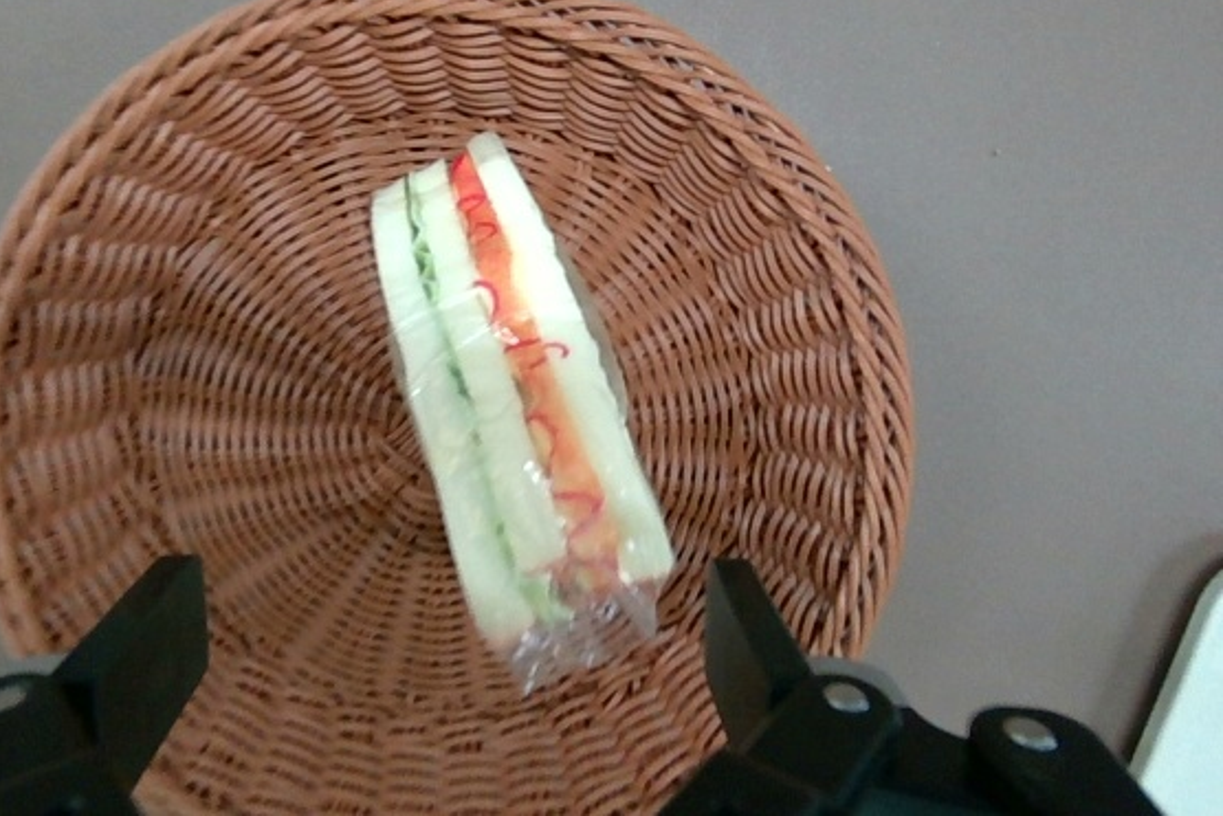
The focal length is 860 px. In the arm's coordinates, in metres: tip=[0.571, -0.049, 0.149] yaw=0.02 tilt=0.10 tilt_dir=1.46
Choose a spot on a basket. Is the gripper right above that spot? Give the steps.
Basket: at (146, 311)
Going straight down, the gripper lands at: (469, 522)
Error right in the image ≈ -0.117 m
Error up in the image ≈ 0.040 m
Image right, in the arm's axes = (cos(yaw), sin(yaw)) = (cos(0.02), sin(0.02)) = (1.000, 0.020)
Image up, in the arm's axes = (-sin(yaw), cos(yaw)) = (-0.020, 1.000)
Move = error right * image right + error up * image up = -0.117 * (1.000, 0.020) + 0.040 * (-0.020, 1.000) = (-0.118, 0.038) m
Goal = tip + move = (0.571, -0.049) + (-0.118, 0.038) = (0.453, -0.011) m
Length of the move = sqrt((-0.118)^2 + 0.038^2) = 0.124 m
Lined up (within 0.02 m)? 0.124 >= 0.02, so no
